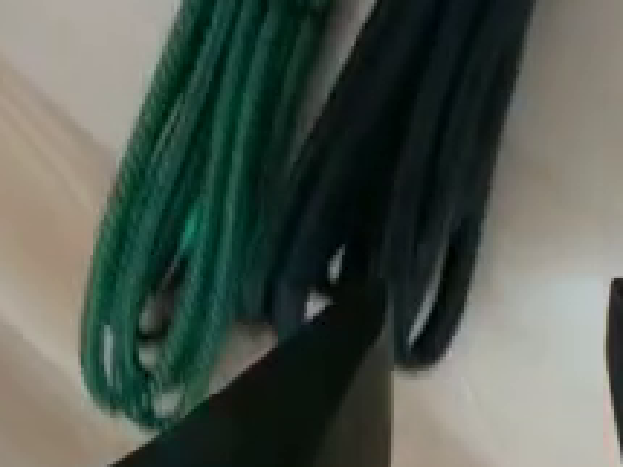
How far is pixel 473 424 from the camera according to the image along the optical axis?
0.496 feet

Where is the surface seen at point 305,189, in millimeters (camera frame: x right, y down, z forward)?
(-1, -7, 141)

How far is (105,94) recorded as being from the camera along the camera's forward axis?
163 millimetres

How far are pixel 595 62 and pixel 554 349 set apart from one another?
44 millimetres

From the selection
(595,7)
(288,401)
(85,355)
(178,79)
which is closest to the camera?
(288,401)

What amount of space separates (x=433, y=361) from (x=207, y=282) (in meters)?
0.04

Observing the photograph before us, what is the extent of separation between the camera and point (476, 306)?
14.5 centimetres

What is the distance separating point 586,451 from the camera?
14.4cm

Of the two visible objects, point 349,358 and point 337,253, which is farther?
point 337,253

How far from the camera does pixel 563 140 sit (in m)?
0.13

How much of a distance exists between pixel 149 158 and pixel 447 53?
0.169 feet

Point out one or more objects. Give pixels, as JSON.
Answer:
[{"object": "green coiled cable", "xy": [250, 10]}]

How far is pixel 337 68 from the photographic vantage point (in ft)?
0.47

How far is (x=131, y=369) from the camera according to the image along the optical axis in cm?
16.3

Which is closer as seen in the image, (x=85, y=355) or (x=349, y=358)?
(x=349, y=358)

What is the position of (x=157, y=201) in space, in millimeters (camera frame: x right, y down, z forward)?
(-24, -5, 152)

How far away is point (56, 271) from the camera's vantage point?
17.8 centimetres

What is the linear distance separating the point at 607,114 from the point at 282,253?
0.173 ft
